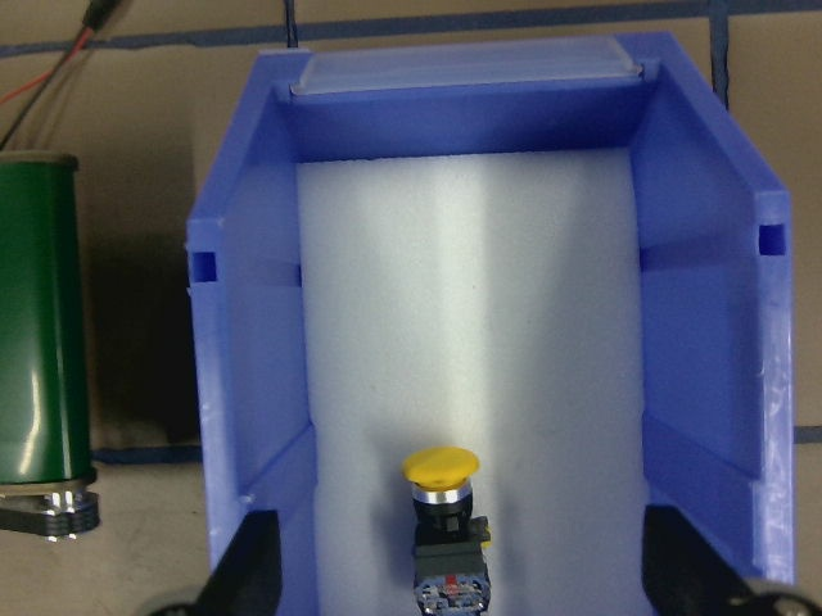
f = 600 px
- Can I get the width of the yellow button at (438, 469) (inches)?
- 1.4 inches
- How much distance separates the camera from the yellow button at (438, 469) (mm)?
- 284 millimeters
